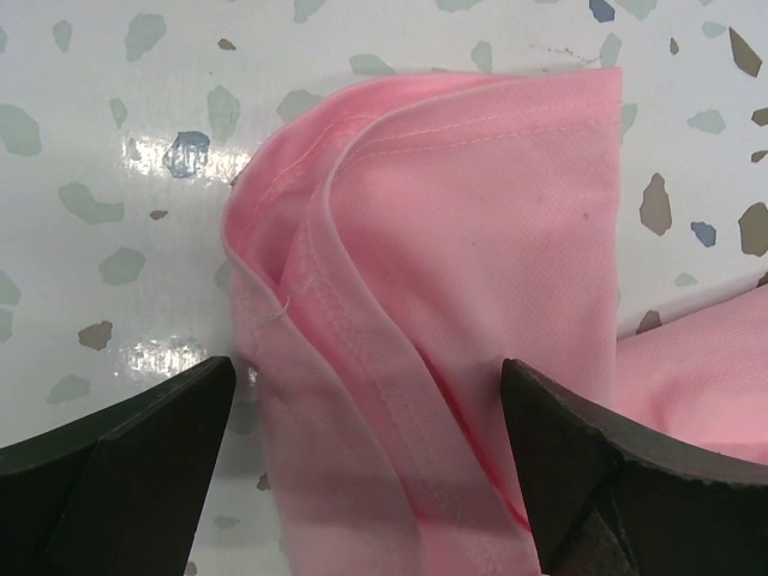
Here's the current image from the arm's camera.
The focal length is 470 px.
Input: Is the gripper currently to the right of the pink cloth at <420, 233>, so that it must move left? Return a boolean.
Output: false
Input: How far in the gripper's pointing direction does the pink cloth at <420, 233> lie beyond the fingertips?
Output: 3 cm more.
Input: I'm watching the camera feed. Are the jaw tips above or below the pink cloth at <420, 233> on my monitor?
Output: In the picture, the jaw tips are below the pink cloth at <420, 233>.
